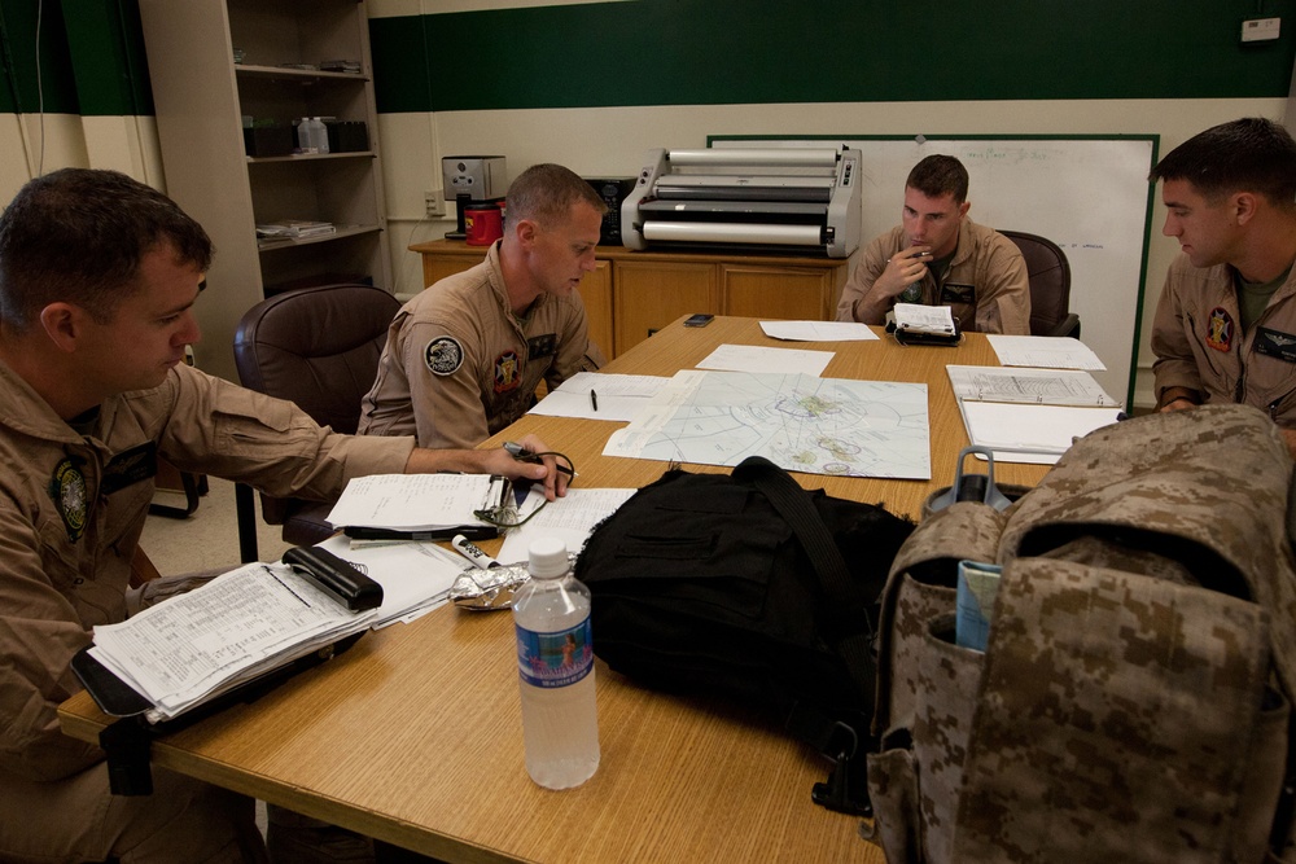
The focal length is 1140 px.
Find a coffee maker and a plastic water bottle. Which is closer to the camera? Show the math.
Coffee maker: pixel (472, 184), depth ≈ 397.6 cm
Plastic water bottle: pixel (555, 670), depth ≈ 91.9 cm
Compare the depths: 91.9 < 397.6
Answer: plastic water bottle
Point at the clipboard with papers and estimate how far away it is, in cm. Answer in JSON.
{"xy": [227, 637], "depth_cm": 106.2}
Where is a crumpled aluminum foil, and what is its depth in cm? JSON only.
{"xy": [487, 587], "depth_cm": 121.7}
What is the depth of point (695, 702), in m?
1.055
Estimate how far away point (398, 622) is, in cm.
117.8
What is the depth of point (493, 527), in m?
1.364
